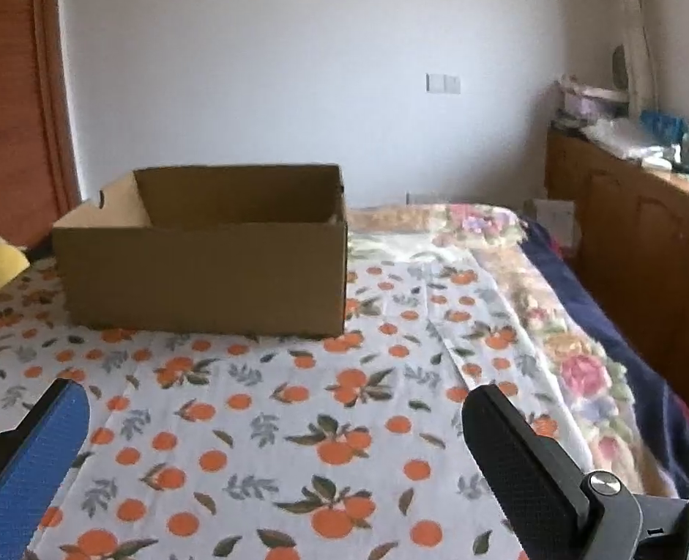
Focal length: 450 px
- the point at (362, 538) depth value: 255 millimeters
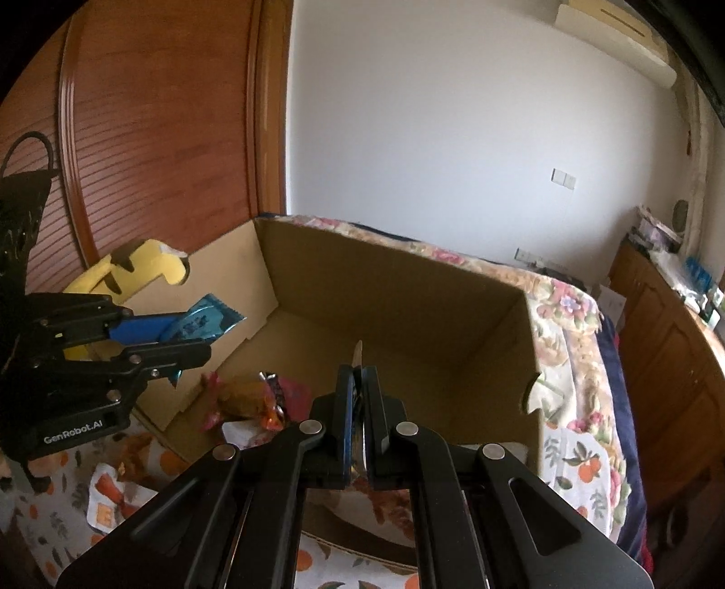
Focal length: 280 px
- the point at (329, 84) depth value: 1488 millimeters
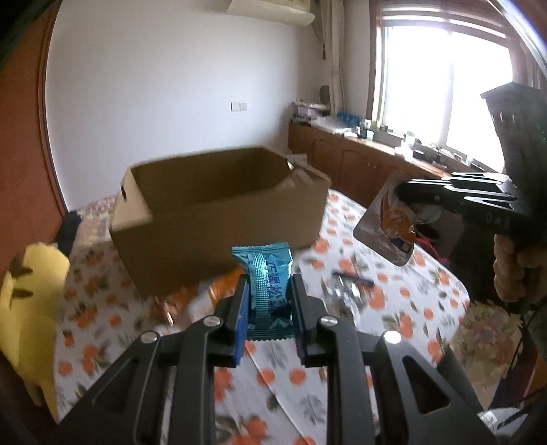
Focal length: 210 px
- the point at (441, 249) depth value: 1243 millimeters
